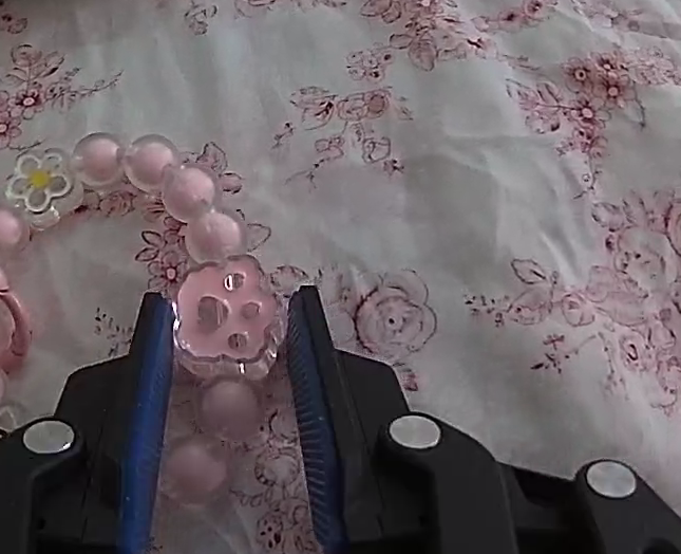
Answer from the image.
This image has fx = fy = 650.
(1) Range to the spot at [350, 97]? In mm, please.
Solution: Roughly 158 mm.
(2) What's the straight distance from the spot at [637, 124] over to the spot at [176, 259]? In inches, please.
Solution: Close to 4.6 in.
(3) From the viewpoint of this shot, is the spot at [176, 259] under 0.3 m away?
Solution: Yes.
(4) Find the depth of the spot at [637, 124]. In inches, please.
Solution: 6.0 in.
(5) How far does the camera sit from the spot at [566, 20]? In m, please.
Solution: It's 0.168 m away.
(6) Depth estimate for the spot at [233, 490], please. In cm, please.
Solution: Approximately 11.9 cm.
